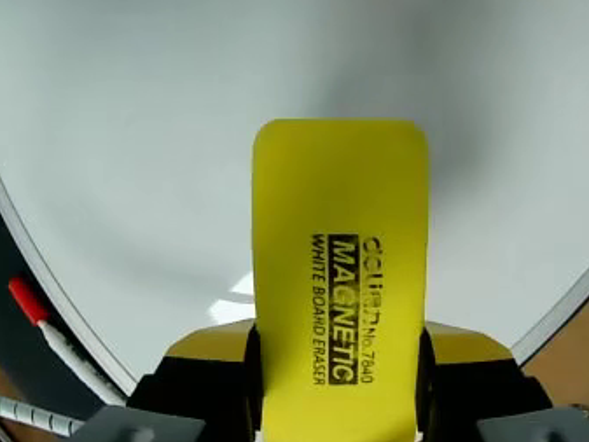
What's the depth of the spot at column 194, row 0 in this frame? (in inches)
Roughly 7.3 inches.

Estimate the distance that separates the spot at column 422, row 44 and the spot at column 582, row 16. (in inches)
My estimate is 5.0 inches.

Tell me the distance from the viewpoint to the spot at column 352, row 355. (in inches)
I'd estimate 3.6 inches.

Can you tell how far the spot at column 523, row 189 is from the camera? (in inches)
7.2 inches or so.

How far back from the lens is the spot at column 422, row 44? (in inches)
About 7.0 inches.

